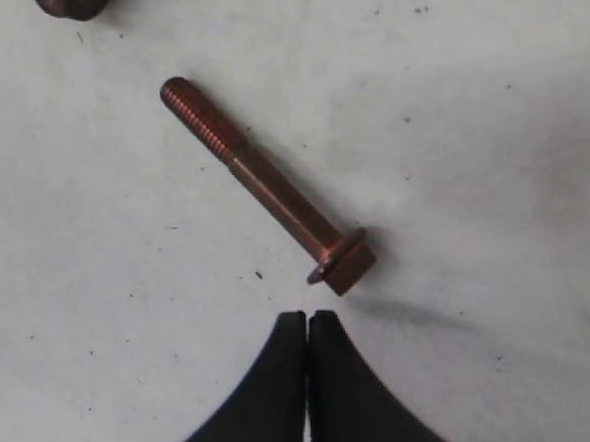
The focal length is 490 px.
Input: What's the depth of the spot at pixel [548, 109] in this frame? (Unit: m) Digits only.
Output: 0.102
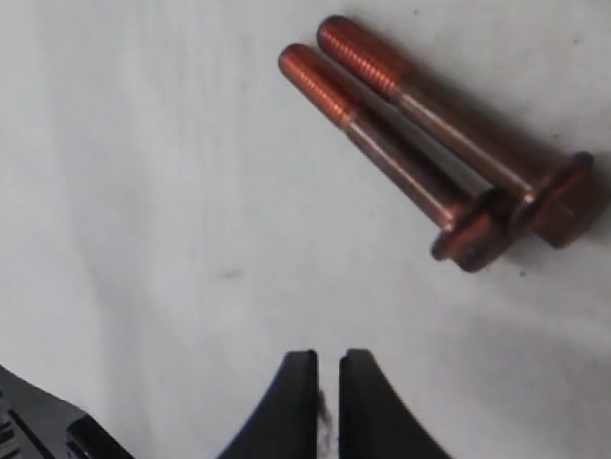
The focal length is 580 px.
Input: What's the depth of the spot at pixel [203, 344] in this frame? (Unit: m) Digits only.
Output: 0.241
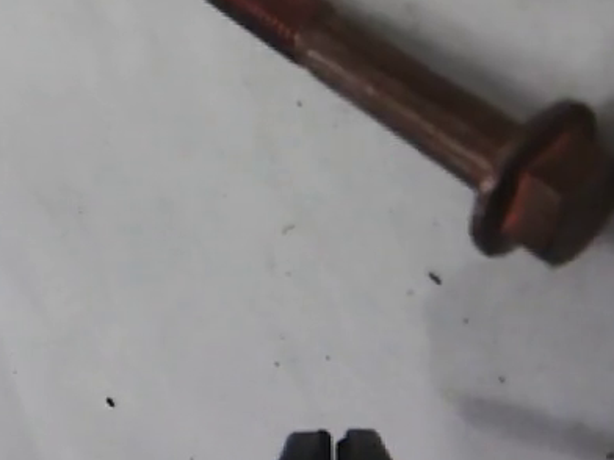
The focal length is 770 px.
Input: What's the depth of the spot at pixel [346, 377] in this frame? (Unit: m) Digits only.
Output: 0.147
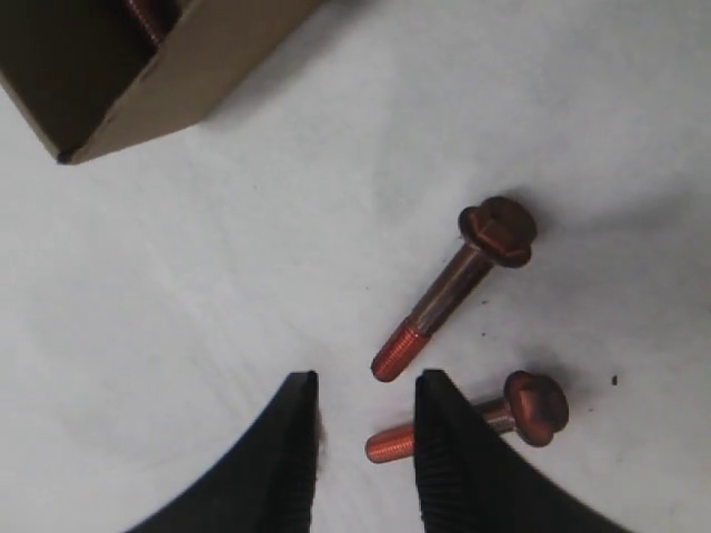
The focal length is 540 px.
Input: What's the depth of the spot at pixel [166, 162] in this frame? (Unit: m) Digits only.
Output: 0.186
